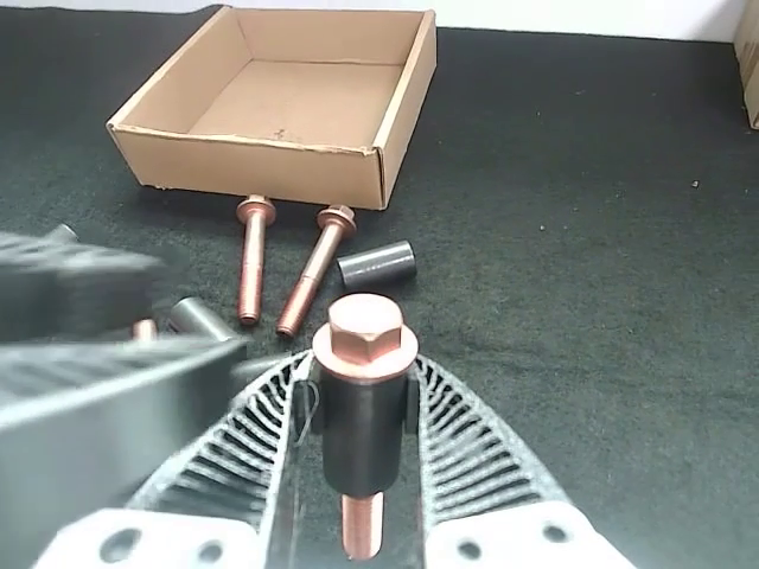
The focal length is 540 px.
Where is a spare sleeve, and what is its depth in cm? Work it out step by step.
Pixel: (377, 267)
Edges: (342, 278), (414, 258)
Size in the image = √((414 - 342)² + (278 - 258)²) = 75 px
Real size ≈ 3.6 cm
Distance from the camera = focal length × real size / size in the image = 540 × 3.6 / 75 = 25.9 cm
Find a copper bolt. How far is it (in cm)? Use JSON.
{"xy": [364, 336], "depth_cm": 10.9}
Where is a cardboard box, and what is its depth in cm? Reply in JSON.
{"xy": [255, 160], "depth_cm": 28.6}
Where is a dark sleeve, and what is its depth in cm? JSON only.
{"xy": [358, 433], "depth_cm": 11.9}
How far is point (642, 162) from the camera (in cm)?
31.4
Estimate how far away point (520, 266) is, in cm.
26.9
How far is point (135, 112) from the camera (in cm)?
31.7
